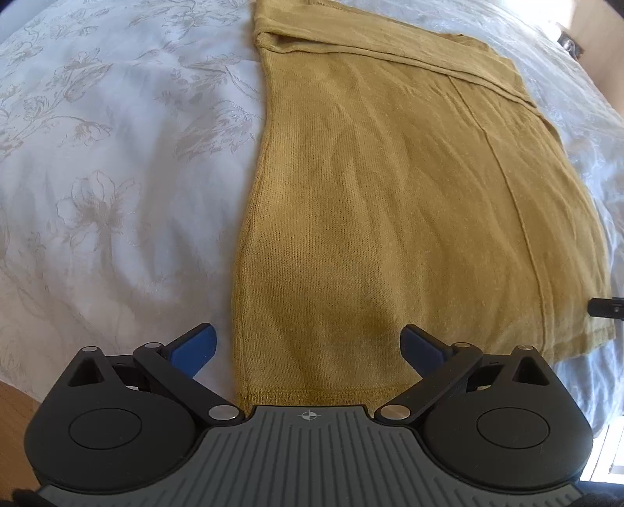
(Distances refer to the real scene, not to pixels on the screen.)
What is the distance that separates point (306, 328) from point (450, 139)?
0.193 metres

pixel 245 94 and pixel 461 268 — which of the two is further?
pixel 245 94

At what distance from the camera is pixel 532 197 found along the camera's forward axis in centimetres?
20.2

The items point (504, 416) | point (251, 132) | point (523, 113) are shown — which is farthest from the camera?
point (523, 113)

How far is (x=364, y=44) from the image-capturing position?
251 mm

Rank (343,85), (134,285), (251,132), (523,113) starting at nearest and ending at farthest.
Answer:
(134,285) → (251,132) → (343,85) → (523,113)

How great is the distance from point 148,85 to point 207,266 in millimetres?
186

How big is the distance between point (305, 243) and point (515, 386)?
0.121 metres

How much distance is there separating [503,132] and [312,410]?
0.317 m

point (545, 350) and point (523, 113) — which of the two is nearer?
point (545, 350)

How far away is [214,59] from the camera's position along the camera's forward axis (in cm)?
21.7

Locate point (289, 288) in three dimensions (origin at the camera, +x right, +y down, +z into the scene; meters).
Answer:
(-0.010, 0.014, 0.146)

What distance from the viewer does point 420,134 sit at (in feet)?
0.673

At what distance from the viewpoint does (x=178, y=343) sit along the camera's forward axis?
0.331 feet

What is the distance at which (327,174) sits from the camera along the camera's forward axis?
17.5 centimetres

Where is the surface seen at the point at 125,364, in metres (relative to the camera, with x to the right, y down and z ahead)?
(-0.062, 0.035, 0.079)

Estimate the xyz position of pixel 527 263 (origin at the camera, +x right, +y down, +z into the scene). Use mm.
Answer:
(167, 3, 176)

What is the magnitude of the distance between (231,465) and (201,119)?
20.2cm

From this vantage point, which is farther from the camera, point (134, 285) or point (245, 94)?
point (245, 94)

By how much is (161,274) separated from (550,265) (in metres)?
0.283

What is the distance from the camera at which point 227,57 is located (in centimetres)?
22.0

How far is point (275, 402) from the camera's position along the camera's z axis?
0.133m

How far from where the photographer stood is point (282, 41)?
236 mm
